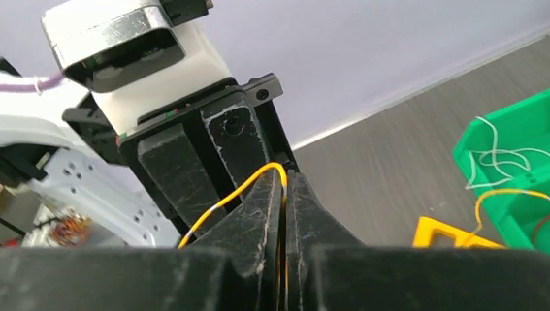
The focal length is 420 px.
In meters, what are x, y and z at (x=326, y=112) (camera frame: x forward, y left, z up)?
(0.880, -0.109, 0.091)

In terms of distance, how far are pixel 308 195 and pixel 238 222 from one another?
28 millimetres

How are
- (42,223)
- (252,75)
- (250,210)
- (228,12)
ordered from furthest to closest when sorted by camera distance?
(42,223) → (252,75) → (228,12) → (250,210)

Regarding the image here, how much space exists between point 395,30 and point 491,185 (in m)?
0.361

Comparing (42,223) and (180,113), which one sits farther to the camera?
(42,223)

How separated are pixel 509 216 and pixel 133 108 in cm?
48.1

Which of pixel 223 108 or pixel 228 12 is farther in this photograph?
pixel 228 12

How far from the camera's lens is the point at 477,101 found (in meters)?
0.699

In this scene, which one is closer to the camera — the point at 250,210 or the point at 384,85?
the point at 250,210

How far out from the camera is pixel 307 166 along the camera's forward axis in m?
0.787

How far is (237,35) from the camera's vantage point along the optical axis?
29.20 inches

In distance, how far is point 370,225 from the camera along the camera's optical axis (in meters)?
0.645

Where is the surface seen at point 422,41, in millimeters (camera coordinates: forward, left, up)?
(781, -283, 220)

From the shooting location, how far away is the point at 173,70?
0.613ft

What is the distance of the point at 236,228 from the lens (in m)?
0.092

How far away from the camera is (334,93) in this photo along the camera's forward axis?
848 mm

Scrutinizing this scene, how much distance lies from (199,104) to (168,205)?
0.053m

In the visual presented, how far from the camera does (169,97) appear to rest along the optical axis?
0.193 metres

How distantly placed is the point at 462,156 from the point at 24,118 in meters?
0.542

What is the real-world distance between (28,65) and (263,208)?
0.771 metres

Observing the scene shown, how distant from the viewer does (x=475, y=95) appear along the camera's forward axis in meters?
0.709

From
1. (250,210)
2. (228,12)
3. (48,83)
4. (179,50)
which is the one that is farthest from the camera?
(228,12)

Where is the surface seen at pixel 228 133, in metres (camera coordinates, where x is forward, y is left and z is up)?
(0.180, 0.020, 0.010)
